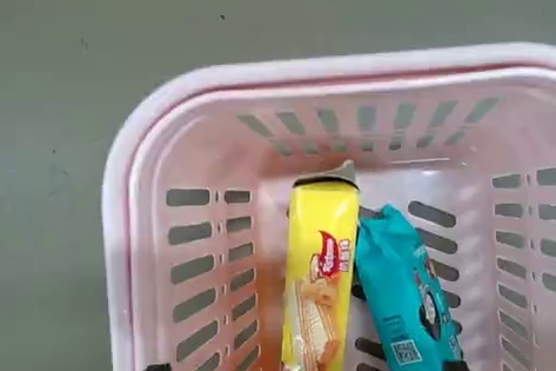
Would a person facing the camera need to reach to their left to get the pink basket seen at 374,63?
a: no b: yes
b
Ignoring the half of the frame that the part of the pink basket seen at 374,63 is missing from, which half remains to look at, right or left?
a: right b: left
a
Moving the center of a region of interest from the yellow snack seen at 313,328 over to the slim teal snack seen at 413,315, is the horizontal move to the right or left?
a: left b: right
b
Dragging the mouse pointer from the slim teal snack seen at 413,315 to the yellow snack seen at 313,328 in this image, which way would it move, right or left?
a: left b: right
a
